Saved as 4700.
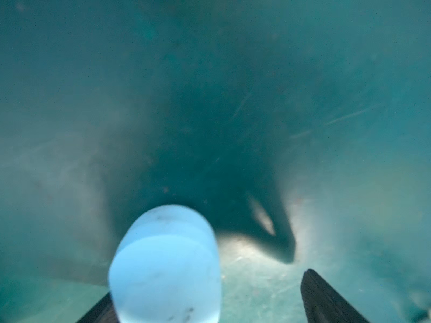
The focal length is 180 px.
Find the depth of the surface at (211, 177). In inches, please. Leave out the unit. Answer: 3.0
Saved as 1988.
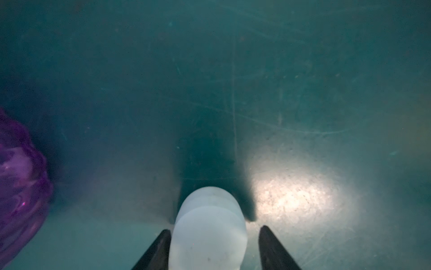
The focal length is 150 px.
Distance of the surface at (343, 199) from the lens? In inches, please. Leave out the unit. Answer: 4.0
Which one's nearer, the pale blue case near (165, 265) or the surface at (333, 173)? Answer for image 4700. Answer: pale blue case near (165, 265)
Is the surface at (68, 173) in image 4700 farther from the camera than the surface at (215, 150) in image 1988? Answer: No.
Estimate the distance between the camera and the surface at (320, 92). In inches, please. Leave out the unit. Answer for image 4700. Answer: 2.8
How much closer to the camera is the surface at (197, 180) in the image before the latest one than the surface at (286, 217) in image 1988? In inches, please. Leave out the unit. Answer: 1.1
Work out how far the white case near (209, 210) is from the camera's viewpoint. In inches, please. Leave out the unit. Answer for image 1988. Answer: 3.0
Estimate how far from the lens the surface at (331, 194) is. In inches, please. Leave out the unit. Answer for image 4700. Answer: 3.4
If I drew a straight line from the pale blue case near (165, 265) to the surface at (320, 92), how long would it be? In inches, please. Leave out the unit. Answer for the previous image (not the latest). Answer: 3.1
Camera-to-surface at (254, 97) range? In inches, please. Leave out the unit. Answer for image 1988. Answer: 3.3
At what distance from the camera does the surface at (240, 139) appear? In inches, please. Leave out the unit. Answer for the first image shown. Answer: 2.9
